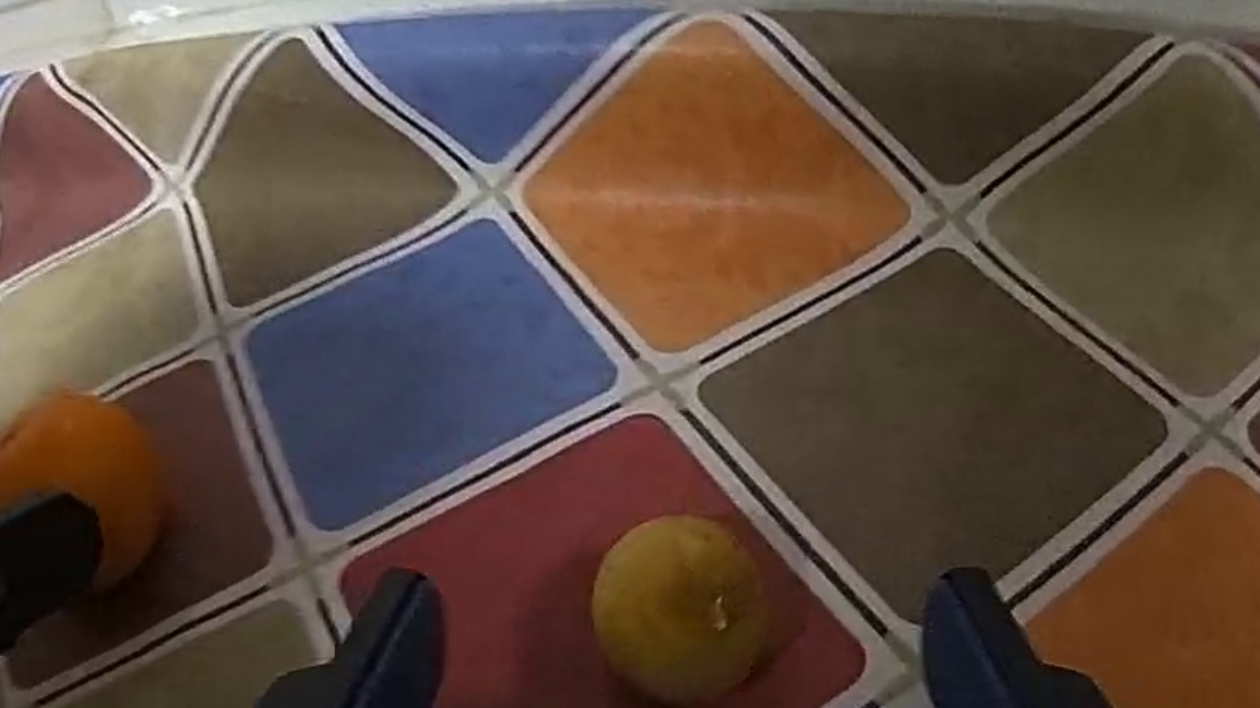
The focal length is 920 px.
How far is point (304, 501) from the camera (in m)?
0.17
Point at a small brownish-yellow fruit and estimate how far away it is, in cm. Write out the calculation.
Position in the image: (682, 616)
Edge pixels: (596, 637), (760, 585)
Apparent size = √((760 − 596)² + (637 − 585)²) = 172 px
Physical size ≈ 2.5 cm
Distance from the camera = focal length × physical size ÷ apparent size = 920 × 2.5 ÷ 172 = 13.4 cm
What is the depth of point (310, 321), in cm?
20.3
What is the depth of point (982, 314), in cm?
18.5
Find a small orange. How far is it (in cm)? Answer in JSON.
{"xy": [75, 441], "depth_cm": 14.1}
